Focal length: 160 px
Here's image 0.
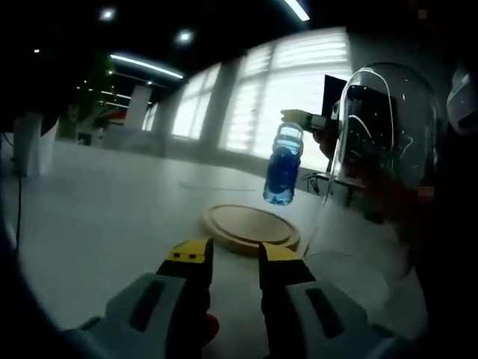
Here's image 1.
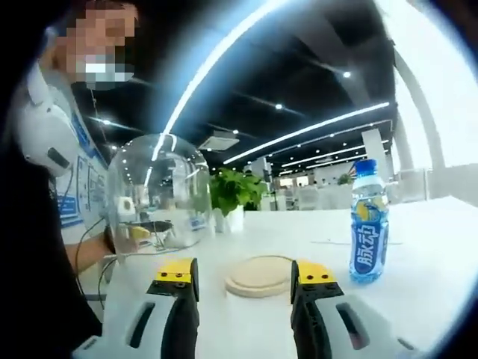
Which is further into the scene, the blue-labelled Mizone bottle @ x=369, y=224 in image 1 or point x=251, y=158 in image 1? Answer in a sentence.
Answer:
From the camera's viewpoint, the farther of the blue-labelled Mizone bottle @ x=369, y=224 in image 1 and point x=251, y=158 in image 1 is point x=251, y=158 in image 1.
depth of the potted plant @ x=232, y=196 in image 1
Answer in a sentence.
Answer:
The z-distance from the camera to the potted plant @ x=232, y=196 in image 1 is 0.68m.
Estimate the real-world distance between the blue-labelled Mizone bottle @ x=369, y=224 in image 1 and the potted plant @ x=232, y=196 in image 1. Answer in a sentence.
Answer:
The vector from the blue-labelled Mizone bottle @ x=369, y=224 in image 1 to the potted plant @ x=232, y=196 in image 1 has a length of 0.55m.
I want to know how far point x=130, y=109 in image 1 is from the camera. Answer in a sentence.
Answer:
In camera coordinates, point x=130, y=109 in image 1 has a depth of 2.32m.
